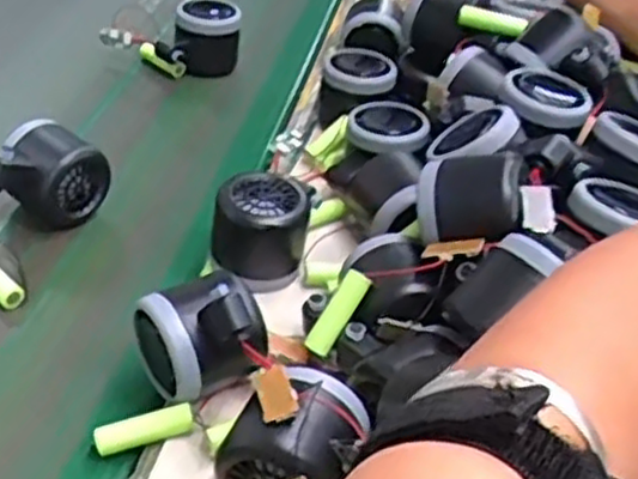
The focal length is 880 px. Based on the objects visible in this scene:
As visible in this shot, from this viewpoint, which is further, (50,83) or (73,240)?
(50,83)

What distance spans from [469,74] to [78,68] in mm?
340

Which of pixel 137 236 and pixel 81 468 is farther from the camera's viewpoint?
pixel 137 236

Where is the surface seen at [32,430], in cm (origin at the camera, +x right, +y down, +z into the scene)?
(-14.6, 9.7, 44.4)

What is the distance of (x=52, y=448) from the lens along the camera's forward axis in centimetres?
43.5

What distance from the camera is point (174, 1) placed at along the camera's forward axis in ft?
2.48

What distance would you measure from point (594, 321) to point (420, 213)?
0.24 metres

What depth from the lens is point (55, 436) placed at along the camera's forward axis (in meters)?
0.44

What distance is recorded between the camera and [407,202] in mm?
531

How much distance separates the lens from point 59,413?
0.45 meters

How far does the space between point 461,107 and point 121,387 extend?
0.931 ft

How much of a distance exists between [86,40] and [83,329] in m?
0.36

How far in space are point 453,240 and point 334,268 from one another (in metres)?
0.09

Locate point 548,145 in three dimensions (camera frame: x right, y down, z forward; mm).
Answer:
(129, -53, 500)

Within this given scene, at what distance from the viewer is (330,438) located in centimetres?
37.2

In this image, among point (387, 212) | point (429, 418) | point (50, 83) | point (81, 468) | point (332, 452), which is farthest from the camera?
point (50, 83)

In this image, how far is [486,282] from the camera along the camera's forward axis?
420mm

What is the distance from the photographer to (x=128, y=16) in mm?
764

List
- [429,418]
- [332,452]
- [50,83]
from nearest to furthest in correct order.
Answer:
[429,418] → [332,452] → [50,83]

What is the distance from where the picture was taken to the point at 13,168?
1.768 feet

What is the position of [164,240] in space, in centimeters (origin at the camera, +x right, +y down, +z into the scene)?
(-10.2, 0.0, 58.0)

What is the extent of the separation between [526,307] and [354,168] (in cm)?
34.3

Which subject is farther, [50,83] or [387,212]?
[50,83]
